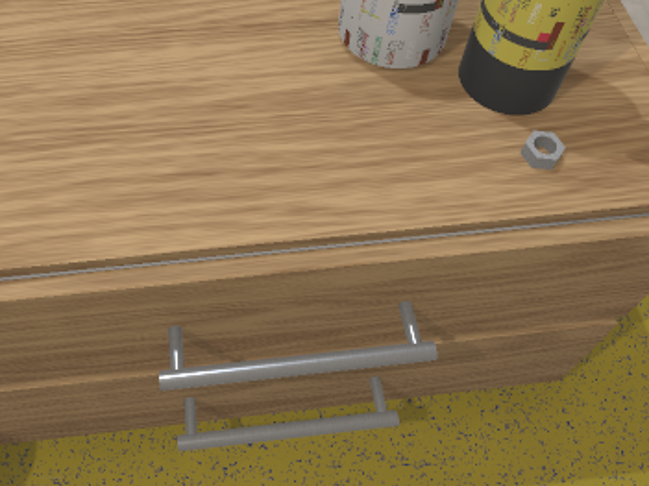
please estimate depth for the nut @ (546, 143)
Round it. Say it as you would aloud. Forty-three centimetres.
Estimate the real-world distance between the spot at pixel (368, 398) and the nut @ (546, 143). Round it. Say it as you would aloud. Twenty-seven centimetres.
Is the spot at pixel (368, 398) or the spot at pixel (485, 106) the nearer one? The spot at pixel (485, 106).
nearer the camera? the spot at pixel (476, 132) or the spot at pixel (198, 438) The spot at pixel (476, 132).
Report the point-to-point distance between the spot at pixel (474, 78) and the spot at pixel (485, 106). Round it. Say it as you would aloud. Two centimetres.
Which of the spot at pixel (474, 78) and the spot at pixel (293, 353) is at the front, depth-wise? The spot at pixel (474, 78).
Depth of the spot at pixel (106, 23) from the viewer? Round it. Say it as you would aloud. Forty-six centimetres.
